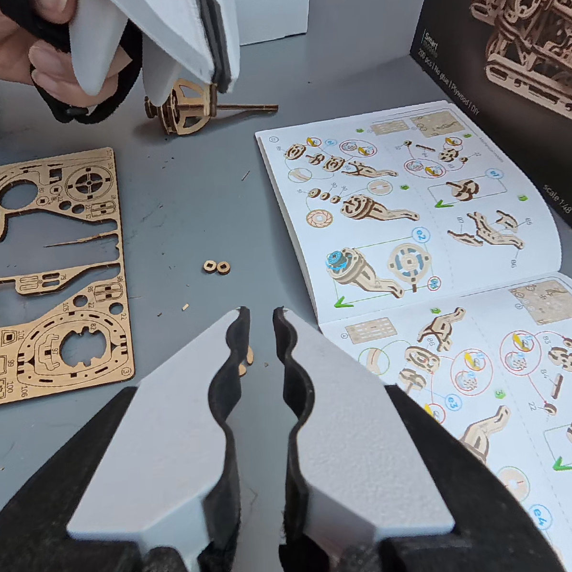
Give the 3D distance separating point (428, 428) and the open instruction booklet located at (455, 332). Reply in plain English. The distance is about 5.2 inches.
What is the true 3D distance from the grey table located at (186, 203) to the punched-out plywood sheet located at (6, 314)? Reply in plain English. About 4.8 inches apart.
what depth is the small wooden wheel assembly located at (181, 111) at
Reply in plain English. 10.9 inches or so.
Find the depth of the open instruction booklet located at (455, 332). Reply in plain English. 7.9 inches or so.
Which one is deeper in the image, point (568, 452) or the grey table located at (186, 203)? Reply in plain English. The grey table located at (186, 203).
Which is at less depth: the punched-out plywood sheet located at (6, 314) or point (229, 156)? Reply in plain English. Should be the punched-out plywood sheet located at (6, 314).
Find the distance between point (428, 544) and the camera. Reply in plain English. Its depth is about 2.3 inches.
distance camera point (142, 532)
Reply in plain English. That's 2.2 inches.
